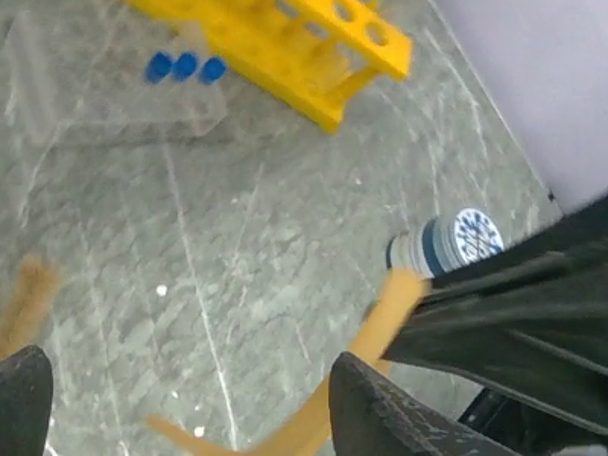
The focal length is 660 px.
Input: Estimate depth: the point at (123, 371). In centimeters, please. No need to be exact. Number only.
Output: 39
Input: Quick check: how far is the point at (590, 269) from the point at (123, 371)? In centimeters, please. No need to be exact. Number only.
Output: 29
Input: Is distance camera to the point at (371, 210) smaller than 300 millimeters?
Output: no
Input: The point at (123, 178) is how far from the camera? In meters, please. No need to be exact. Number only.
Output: 0.44
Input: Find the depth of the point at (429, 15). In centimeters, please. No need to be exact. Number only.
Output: 74
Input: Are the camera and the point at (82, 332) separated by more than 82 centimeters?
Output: no
